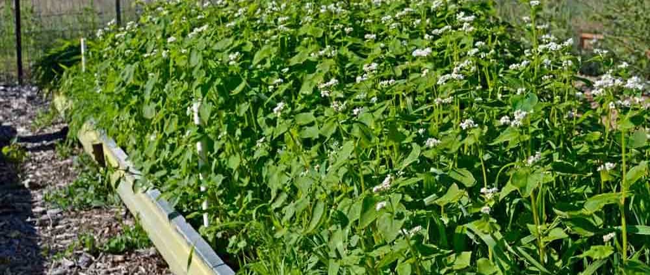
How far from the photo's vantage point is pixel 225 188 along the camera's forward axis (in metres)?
3.50

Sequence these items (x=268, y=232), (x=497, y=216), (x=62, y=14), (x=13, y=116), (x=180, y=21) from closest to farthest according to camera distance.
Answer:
(x=497, y=216) < (x=268, y=232) < (x=180, y=21) < (x=13, y=116) < (x=62, y=14)

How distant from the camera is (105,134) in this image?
16.9ft

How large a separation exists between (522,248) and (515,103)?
1.27 feet

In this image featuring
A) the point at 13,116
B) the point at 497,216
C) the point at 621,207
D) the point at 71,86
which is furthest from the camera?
the point at 13,116

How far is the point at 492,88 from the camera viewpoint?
9.05ft

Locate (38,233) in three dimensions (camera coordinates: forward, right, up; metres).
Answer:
(4.46, -1.52, -0.51)

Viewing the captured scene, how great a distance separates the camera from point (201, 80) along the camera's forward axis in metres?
3.30

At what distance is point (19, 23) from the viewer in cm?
898

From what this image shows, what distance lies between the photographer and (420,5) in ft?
12.1

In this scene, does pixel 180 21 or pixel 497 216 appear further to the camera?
pixel 180 21

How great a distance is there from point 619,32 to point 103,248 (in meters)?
4.93

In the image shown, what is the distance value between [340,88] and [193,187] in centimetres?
99

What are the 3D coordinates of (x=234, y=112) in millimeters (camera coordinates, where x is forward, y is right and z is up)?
(3348, -359, 99)

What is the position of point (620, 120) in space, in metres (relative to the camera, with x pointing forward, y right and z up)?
(2.03, 0.72, 0.04)

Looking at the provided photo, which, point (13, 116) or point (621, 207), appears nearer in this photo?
point (621, 207)

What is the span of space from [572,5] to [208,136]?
20.6 feet

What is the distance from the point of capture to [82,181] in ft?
16.9

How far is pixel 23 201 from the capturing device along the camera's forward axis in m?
5.04

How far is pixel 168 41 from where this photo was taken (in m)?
4.07

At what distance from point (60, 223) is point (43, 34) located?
5674 millimetres

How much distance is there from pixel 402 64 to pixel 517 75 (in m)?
0.54

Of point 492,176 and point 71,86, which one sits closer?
point 492,176
